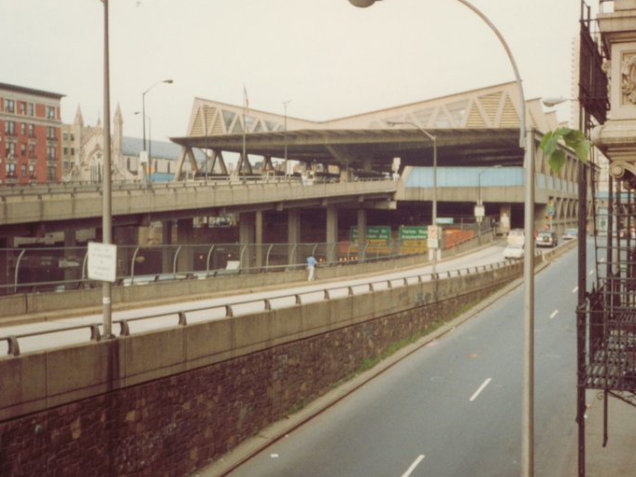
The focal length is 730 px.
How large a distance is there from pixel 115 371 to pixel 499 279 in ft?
113

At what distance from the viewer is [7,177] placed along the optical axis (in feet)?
178

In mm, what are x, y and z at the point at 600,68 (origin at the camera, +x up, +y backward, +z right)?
(3622, -15662, 6030)

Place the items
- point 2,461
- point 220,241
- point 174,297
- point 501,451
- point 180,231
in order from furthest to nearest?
point 220,241, point 180,231, point 174,297, point 501,451, point 2,461

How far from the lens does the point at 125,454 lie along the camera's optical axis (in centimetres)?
1481

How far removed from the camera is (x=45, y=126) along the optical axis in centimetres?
5731

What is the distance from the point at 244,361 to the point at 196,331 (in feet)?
8.65

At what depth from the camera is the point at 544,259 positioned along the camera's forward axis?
180 ft

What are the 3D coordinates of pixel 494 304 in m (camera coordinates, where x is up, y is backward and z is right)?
(-3.69, -40.98, 9.83)

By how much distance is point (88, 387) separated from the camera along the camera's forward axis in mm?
13708

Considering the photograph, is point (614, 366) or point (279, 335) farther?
point (279, 335)

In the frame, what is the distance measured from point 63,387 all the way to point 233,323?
6029mm

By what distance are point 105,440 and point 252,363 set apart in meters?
6.06

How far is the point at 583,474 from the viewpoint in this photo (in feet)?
49.3

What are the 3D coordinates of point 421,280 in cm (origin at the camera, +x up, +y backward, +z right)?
(-209, -3656, 515)

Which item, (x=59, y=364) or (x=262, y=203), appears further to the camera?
(x=262, y=203)

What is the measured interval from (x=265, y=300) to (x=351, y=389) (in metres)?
5.98

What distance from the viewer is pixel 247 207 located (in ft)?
177

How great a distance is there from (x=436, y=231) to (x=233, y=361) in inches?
721

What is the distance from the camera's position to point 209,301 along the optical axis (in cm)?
2787

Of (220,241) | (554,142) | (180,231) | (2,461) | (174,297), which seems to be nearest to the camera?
(554,142)

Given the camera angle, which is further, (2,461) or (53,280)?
(53,280)

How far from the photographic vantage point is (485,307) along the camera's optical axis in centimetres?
3995
